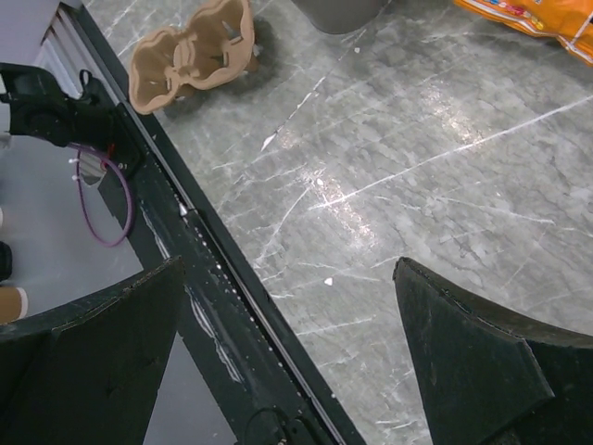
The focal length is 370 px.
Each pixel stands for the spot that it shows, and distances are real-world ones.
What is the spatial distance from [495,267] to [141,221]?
0.468 metres

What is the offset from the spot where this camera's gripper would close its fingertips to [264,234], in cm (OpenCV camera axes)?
(-4.1, -0.2, 28.4)

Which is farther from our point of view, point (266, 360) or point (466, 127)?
point (266, 360)

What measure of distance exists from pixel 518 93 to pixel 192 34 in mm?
372

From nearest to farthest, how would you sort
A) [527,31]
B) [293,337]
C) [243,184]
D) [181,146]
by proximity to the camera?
[527,31]
[293,337]
[243,184]
[181,146]

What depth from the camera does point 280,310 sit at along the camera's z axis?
1.375 feet

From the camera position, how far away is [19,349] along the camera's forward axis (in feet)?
0.209

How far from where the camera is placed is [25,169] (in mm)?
726

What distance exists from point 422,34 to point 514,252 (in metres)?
0.219

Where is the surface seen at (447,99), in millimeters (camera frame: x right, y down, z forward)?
(133, -111, 334)

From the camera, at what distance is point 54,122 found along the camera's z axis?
48.2 centimetres

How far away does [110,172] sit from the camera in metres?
0.579

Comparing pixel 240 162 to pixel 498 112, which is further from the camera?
pixel 240 162

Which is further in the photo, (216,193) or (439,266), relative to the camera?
(216,193)

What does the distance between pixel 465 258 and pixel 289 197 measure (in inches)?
7.68

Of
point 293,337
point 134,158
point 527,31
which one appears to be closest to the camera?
point 527,31

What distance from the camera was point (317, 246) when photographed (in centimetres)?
39.8

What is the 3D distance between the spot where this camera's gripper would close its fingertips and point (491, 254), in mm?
235

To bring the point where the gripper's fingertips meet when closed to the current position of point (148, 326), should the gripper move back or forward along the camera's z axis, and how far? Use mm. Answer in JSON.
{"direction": "back", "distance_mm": 35}

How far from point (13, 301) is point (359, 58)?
765 mm

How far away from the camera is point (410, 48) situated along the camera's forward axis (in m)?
0.352

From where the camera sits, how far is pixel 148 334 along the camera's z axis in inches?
4.50

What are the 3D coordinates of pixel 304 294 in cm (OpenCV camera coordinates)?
(0.1, 8.2, 40.5)

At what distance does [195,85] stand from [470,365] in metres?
0.435

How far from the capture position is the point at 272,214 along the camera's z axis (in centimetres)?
42.8

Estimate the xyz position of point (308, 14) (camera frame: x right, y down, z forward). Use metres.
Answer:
(0.005, -0.212, 0.372)

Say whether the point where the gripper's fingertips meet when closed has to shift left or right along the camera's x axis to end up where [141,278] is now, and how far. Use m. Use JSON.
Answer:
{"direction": "left", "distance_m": 0.046}
